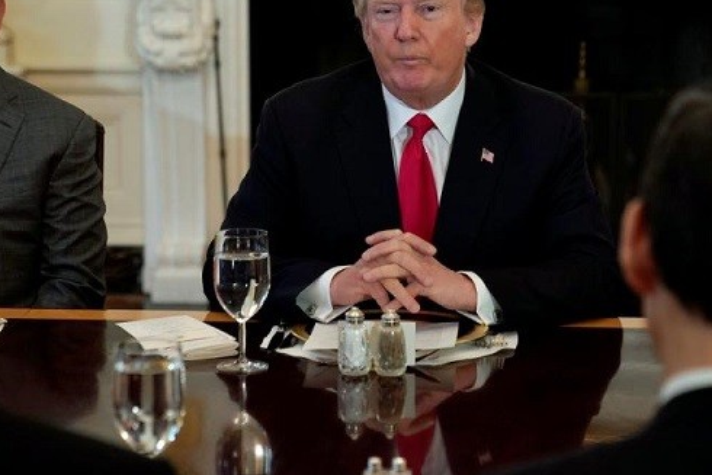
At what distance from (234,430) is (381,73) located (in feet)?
3.51

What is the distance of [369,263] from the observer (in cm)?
245

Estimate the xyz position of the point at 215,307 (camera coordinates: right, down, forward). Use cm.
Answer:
(-24, 12, 275)

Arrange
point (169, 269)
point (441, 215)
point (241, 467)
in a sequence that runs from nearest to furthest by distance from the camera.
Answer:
point (241, 467) → point (441, 215) → point (169, 269)

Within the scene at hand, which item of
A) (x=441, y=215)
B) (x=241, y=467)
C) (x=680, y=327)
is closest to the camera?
(x=680, y=327)

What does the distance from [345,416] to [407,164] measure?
3.05 feet

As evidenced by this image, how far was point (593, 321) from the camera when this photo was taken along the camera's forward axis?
2.60 metres

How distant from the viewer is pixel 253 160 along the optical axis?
288 centimetres

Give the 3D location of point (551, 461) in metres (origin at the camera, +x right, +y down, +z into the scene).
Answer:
(0.14, 0.16, 1.10)

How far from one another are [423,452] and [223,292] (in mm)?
508

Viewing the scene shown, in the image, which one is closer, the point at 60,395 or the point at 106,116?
the point at 60,395

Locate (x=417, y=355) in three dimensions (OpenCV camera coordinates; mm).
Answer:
(90, 171, 2291)

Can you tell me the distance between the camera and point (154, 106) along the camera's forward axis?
578cm

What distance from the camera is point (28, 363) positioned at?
2315mm

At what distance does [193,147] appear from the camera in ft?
19.0

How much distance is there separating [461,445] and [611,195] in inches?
161

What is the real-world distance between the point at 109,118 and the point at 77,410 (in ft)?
13.0

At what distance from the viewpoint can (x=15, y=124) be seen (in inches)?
124

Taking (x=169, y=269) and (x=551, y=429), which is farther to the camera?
(x=169, y=269)

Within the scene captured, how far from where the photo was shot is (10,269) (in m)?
3.06

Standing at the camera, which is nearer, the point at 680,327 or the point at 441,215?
the point at 680,327

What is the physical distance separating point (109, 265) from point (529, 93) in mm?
3110

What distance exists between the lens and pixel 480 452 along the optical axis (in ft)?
6.09
